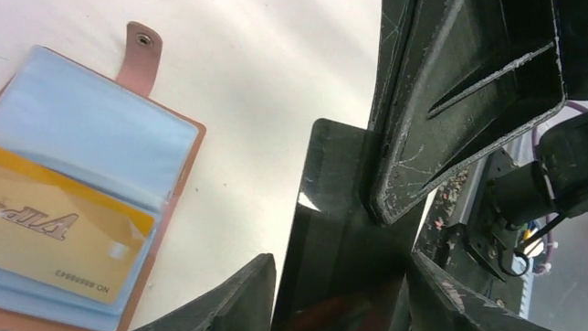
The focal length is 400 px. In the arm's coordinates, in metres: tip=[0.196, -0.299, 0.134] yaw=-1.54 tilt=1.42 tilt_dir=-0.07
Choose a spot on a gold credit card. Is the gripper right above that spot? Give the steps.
Gold credit card: pixel (38, 225)
Spot straight below the gripper: (339, 259)
Offset right in the picture ≈ -0.106 m
Offset up in the picture ≈ 0.032 m
Picture right, in the arm's axes = (cos(yaw), sin(yaw)) = (cos(-1.54), sin(-1.54)) = (0.031, -1.000)
Picture up, in the arm's axes = (-sin(yaw), cos(yaw)) = (1.000, 0.031)
Move = offset right × picture right + offset up × picture up = -0.106 × (0.031, -1.000) + 0.032 × (1.000, 0.031) = (0.029, 0.107) m
Goal = tip + move = (0.196, -0.299) + (0.029, 0.107) = (0.225, -0.192) m
Distance to move = √(0.029² + 0.107²) = 0.111 m
Lined up (within 0.02 m)? 0.111 ≥ 0.02, so no
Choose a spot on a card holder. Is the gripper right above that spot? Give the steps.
Card holder: pixel (78, 132)
Spot straight below the gripper: (339, 259)
Offset right in the picture ≈ -0.104 m
Offset up in the picture ≈ 0.090 m
Picture right, in the arm's axes = (cos(yaw), sin(yaw)) = (cos(-1.54), sin(-1.54)) = (0.031, -1.000)
Picture up, in the arm's axes = (-sin(yaw), cos(yaw)) = (1.000, 0.031)
Move = offset right × picture right + offset up × picture up = -0.104 × (0.031, -1.000) + 0.090 × (1.000, 0.031) = (0.087, 0.107) m
Goal = tip + move = (0.196, -0.299) + (0.087, 0.107) = (0.283, -0.192) m
Distance to move = √(0.087² + 0.107²) = 0.138 m
Lined up (within 0.02 m)? 0.138 ≥ 0.02, so no
